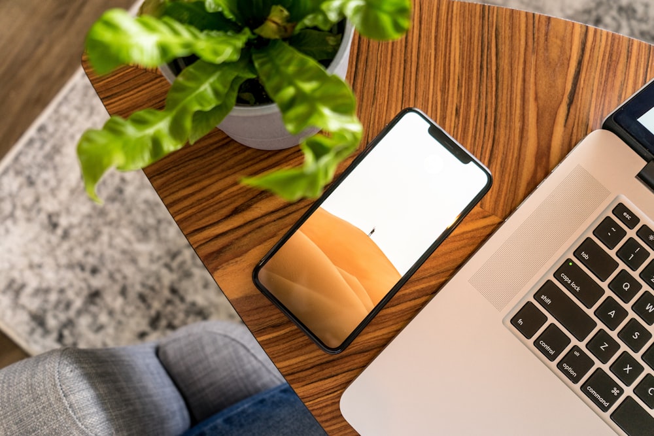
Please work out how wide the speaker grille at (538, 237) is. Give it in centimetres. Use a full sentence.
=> To grasp the speaker grille at (538, 237), the gripper must open about 2.6 cm.
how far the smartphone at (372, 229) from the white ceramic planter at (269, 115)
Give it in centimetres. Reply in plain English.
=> Straight-line distance, the smartphone at (372, 229) to the white ceramic planter at (269, 115): 11.8 cm.
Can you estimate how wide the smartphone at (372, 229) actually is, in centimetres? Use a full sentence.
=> To fit around the smartphone at (372, 229), the fingers should spread 7.1 cm.
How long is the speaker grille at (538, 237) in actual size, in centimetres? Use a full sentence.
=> The longest side of the speaker grille at (538, 237) is approximately 9.5 cm.
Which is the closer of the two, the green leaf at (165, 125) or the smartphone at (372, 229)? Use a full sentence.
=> When the green leaf at (165, 125) and the smartphone at (372, 229) are compared by distance to the camera, the closer is the green leaf.
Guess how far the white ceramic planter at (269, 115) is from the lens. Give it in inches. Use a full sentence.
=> The distance from the camera to the white ceramic planter at (269, 115) is 14.4 in.
